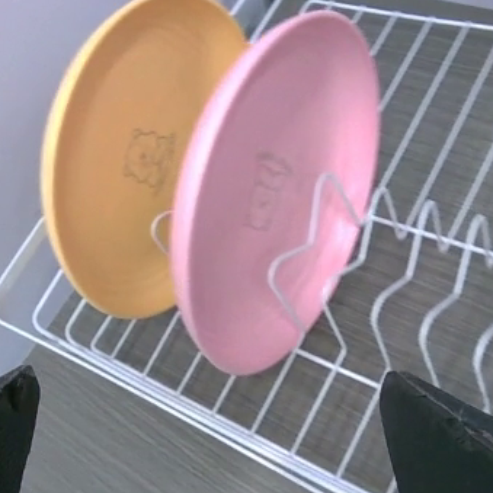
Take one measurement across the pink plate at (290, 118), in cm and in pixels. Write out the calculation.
True size ≈ 18.3 cm
Edges: (215, 363), (332, 12)
Size in the image = √((332 - 215)² + (363 - 12)²) = 370 px
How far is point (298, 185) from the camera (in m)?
0.343
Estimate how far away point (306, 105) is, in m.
0.323
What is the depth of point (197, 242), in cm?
25.7
